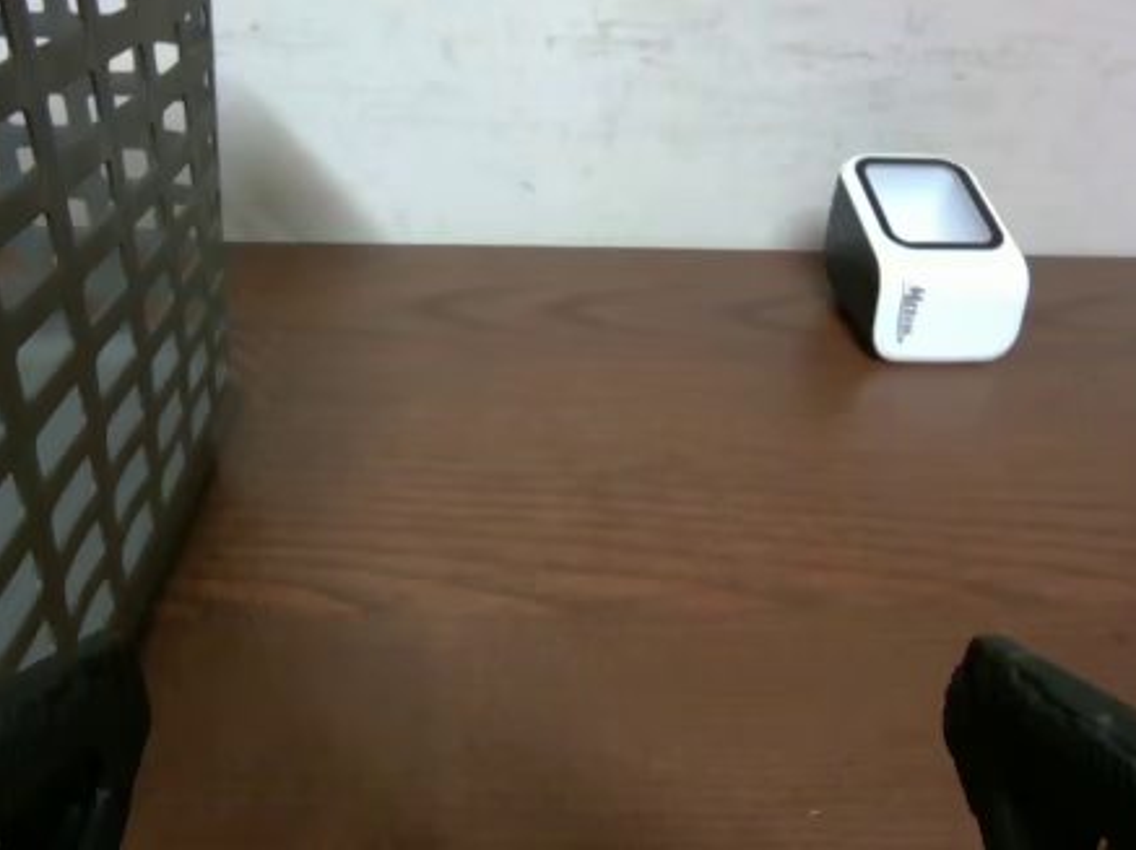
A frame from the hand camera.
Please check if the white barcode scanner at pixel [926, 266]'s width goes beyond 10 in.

No.

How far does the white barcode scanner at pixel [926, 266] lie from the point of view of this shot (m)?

0.468

